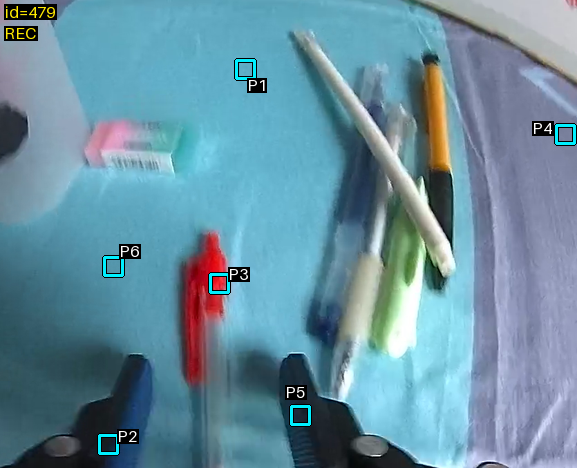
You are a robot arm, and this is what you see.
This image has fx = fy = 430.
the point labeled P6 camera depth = 14 centimetres
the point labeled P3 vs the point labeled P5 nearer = The point labeled P5
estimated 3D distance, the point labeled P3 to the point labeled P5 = 6 centimetres
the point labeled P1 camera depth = 20 centimetres
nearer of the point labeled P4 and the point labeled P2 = The point labeled P2
